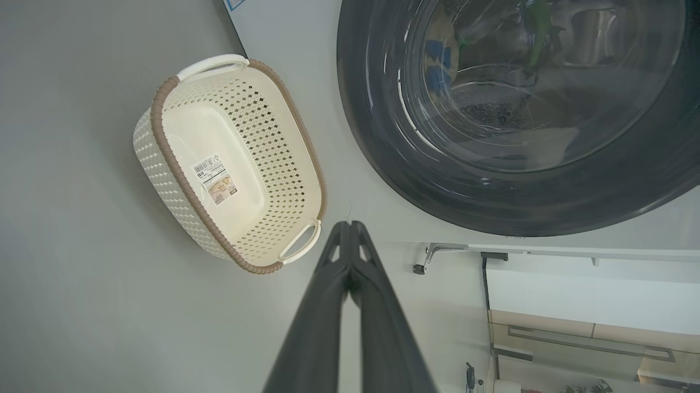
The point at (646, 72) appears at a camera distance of 11 in.
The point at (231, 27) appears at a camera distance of 20 in.
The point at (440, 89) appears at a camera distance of 16 in.
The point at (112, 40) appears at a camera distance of 14 in.
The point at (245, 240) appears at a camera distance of 19 in.
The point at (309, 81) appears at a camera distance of 19 in.
